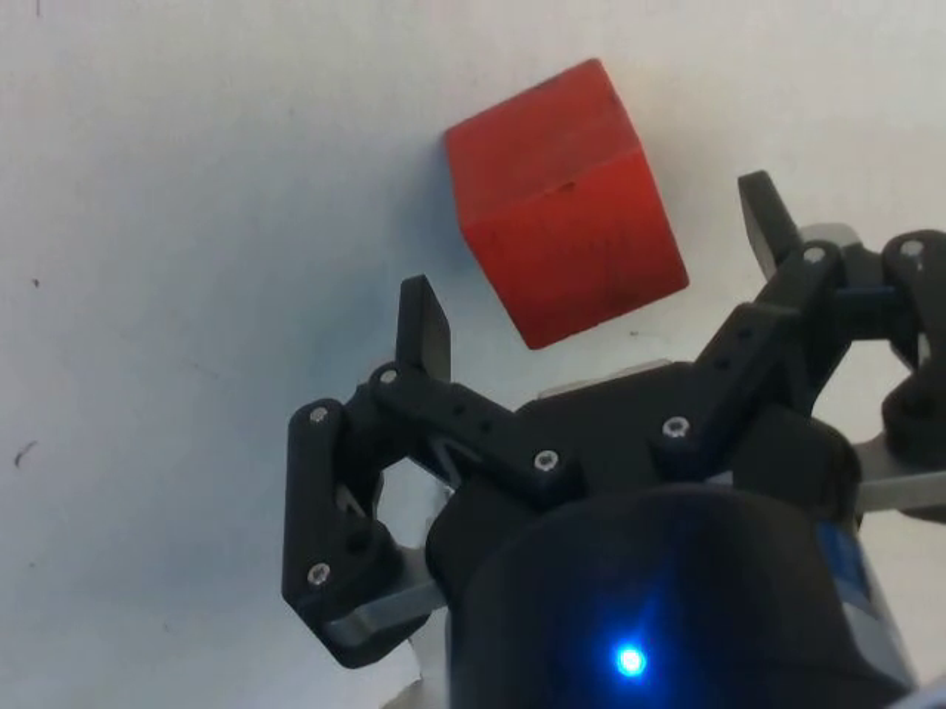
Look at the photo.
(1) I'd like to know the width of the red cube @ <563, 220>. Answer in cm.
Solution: It's about 4.7 centimetres across.
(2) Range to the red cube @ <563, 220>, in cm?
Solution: About 22.5 centimetres from the camera.
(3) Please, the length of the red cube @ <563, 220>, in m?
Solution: Estimated 0.067 metres.
